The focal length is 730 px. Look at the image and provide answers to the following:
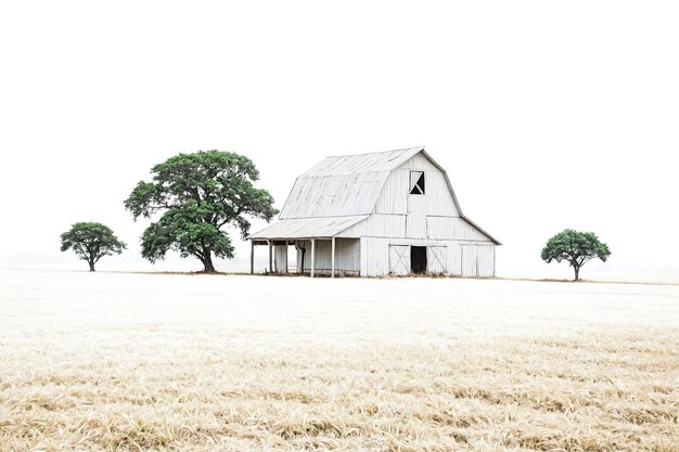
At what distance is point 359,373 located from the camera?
7363 millimetres

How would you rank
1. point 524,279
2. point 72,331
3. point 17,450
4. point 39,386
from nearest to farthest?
1. point 17,450
2. point 39,386
3. point 72,331
4. point 524,279

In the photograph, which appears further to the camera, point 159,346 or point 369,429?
point 159,346

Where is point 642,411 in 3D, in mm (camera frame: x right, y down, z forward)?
(2471, 1512, 5910)

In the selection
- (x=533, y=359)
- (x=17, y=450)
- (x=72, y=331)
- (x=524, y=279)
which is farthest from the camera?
(x=524, y=279)

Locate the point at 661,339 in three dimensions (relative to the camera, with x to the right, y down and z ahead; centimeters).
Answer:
(491, 174, 1108)

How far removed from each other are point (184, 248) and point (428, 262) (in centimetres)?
1710

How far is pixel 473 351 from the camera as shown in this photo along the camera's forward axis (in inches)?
359

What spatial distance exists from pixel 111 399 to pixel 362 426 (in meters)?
2.31

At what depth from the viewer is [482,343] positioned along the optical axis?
10109mm

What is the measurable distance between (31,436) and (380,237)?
132 ft

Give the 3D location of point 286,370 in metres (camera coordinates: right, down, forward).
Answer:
(-0.55, 1.51, 7.61)

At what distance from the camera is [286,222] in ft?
171

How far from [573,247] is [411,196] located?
13613 mm

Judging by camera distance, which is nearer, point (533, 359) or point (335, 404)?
point (335, 404)

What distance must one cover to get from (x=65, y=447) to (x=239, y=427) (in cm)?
119

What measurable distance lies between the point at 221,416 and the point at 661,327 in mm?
9901

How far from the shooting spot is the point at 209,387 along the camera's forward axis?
665cm

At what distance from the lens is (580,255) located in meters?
52.1

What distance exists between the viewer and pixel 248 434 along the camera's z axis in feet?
17.0

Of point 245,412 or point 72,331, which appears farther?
point 72,331

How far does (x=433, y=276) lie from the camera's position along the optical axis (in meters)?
45.2

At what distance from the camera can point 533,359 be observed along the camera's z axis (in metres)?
8.63
